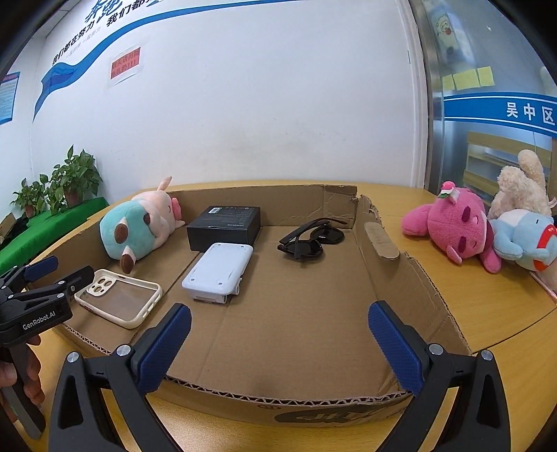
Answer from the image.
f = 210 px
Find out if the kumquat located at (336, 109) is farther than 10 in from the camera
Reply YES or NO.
Not found

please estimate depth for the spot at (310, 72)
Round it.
25 in

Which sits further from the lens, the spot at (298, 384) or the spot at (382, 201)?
The spot at (382, 201)

